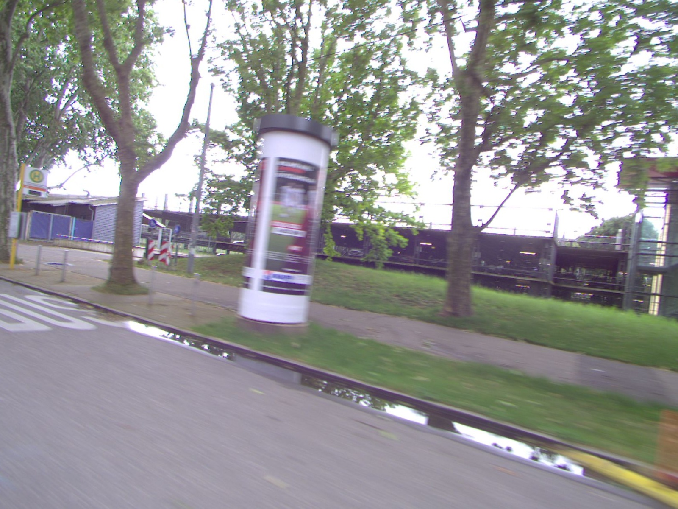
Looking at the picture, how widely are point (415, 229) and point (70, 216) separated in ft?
101

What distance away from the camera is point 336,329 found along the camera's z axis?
9.18m

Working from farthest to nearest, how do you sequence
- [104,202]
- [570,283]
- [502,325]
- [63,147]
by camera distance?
1. [570,283]
2. [104,202]
3. [63,147]
4. [502,325]

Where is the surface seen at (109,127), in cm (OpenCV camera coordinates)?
(-613, -327, 1133)

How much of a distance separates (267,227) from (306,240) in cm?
79

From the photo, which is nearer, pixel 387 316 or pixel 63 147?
pixel 387 316

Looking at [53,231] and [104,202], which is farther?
[104,202]

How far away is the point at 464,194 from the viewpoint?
13.5 m

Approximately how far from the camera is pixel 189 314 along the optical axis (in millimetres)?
9515

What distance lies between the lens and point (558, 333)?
12.2 m

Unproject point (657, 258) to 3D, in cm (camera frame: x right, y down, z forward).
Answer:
(2133, 31, 2785)

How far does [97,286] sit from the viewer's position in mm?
11702

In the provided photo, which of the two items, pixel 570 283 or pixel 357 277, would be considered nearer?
pixel 357 277

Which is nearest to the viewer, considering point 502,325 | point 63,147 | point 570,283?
point 502,325

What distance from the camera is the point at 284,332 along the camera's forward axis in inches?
315

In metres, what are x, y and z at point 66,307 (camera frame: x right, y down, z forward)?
(-5.82, 1.09, 8.93)

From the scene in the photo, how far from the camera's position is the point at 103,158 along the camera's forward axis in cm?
3946

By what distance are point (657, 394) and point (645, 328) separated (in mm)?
9448

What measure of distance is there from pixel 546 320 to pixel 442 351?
23.1ft

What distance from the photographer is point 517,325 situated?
41.3 feet

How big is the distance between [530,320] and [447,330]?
373cm

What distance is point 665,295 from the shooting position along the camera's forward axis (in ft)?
80.4

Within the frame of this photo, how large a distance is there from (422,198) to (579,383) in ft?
77.9
